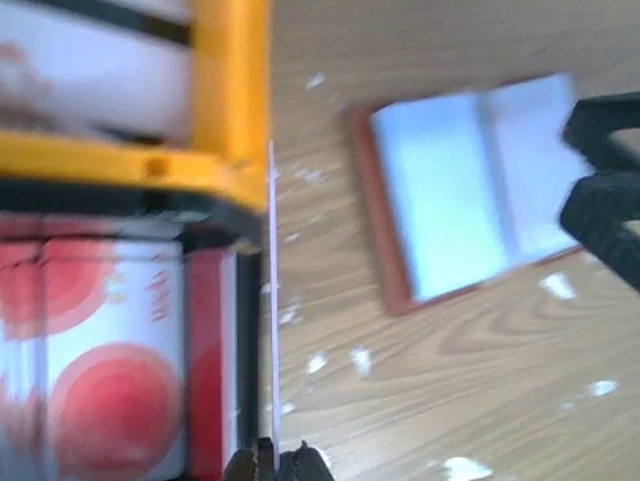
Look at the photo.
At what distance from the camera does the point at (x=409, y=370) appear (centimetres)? Its depth is about 31 centimetres.
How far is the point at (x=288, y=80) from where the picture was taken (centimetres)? That's 29 centimetres.
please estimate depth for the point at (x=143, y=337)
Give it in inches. 9 inches or so.
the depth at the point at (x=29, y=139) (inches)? Maybe 6 inches.
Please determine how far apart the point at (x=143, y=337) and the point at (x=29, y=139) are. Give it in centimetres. It comes to 10 centimetres.
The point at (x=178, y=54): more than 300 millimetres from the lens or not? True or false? False
